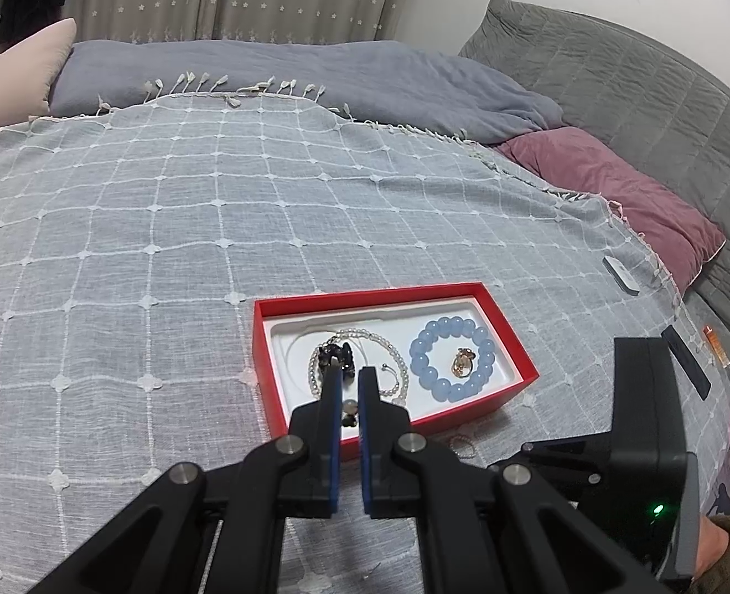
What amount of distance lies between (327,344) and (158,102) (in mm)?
604

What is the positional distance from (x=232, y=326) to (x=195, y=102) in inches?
20.94

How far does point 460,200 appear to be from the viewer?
499 mm

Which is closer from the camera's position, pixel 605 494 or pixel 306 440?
pixel 306 440

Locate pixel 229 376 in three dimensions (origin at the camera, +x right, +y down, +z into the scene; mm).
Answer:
(-90, 54, 212)

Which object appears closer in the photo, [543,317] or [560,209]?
[543,317]

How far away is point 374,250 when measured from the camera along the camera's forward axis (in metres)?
0.352

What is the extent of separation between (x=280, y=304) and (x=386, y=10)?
2.533 metres

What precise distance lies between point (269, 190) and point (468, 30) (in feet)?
5.908

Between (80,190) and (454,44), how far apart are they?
1.962 meters

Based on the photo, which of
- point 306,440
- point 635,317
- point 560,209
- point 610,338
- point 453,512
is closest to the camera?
point 453,512

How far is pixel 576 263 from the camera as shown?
495mm

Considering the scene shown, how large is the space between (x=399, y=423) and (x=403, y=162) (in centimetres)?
53.6

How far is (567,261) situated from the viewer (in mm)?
486

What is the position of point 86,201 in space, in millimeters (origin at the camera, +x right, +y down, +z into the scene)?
(-314, -108, 279)

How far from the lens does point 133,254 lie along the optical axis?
0.254 metres

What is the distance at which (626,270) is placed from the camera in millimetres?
539

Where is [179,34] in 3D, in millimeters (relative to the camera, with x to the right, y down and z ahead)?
(-1090, -1574, 1354)

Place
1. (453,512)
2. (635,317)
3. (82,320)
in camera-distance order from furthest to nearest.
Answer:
(635,317), (82,320), (453,512)

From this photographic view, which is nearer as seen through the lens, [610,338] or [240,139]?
[610,338]

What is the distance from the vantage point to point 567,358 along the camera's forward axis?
0.321 m

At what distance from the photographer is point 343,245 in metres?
0.344

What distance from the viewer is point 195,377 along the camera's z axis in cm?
20.2
